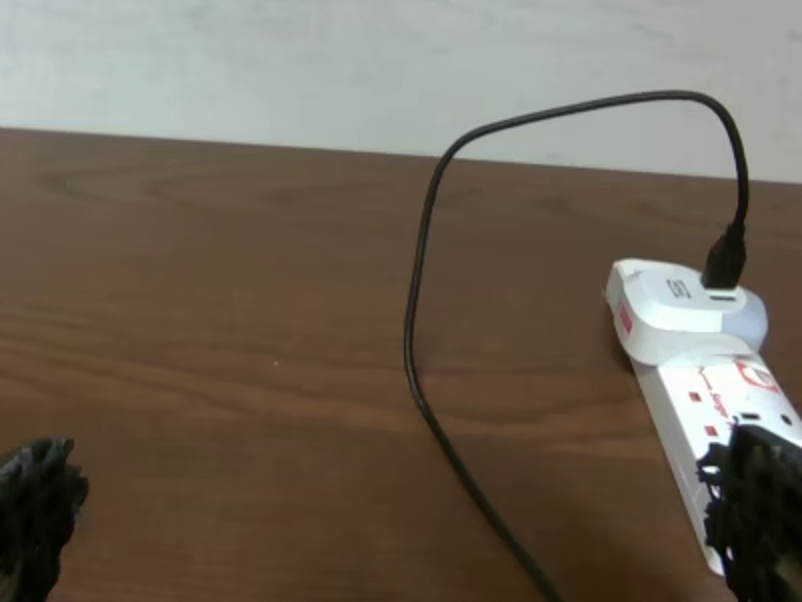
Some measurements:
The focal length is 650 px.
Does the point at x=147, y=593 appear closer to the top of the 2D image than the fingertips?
no

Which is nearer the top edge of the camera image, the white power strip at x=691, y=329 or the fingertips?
the white power strip at x=691, y=329

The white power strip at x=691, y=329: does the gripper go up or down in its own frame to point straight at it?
down

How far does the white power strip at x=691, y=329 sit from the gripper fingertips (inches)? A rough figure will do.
11

